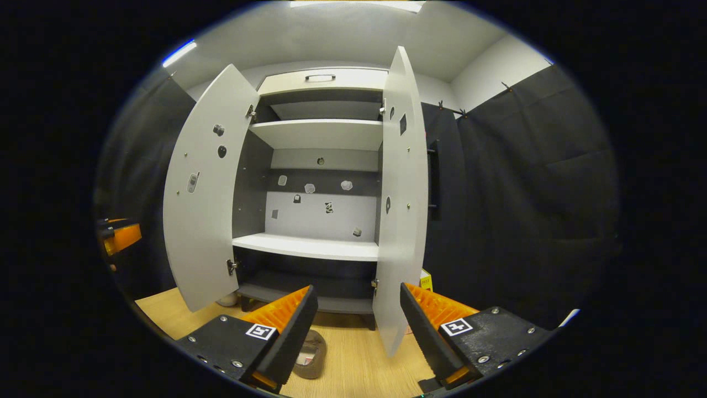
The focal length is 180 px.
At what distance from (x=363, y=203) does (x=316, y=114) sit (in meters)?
0.559

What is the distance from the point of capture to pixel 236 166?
0.506 meters

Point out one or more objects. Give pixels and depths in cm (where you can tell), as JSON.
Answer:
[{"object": "tall white shoe cabinet", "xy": [322, 246], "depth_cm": 60.3}, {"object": "brown shoe", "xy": [310, 347]}]

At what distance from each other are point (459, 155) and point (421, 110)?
3.461 ft

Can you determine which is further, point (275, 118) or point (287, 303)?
point (275, 118)

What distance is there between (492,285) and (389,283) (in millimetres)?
863

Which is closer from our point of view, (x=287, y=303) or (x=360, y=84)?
(x=287, y=303)

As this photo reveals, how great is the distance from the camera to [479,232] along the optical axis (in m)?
0.895

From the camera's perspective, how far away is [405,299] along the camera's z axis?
0.124 m

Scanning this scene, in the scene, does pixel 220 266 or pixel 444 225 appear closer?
pixel 220 266

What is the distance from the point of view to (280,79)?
0.541 metres

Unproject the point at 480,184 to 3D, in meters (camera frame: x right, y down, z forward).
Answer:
(0.822, -0.141, 0.941)

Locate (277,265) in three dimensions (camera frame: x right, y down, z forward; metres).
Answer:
(-0.371, 0.337, 0.749)

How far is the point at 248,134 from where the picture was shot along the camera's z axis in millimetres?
545

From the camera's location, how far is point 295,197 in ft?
2.712

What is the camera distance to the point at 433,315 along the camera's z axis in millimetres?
91

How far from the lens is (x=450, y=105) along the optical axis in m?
1.328

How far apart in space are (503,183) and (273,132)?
1.220 metres
